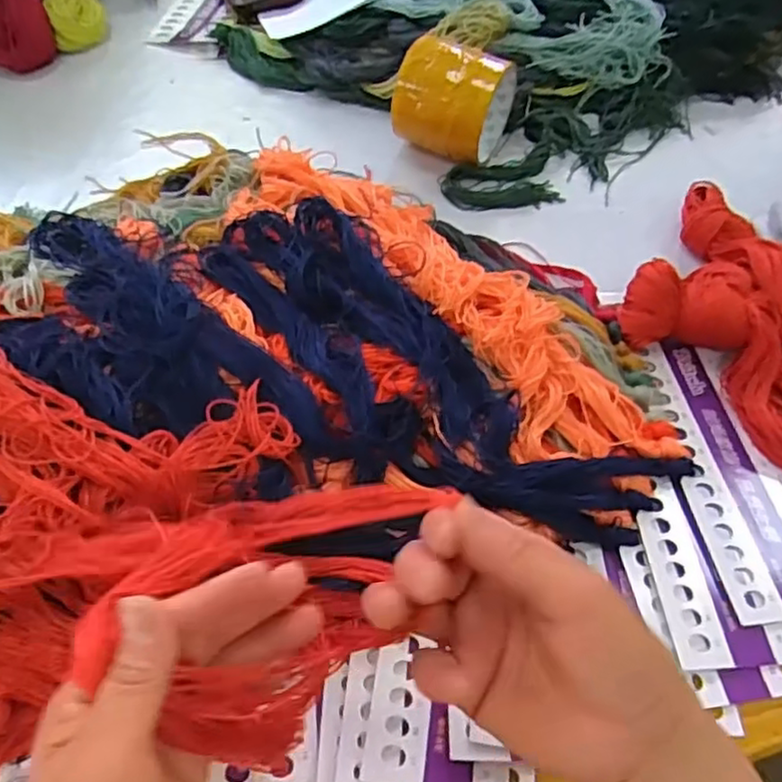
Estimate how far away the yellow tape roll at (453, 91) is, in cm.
56.8
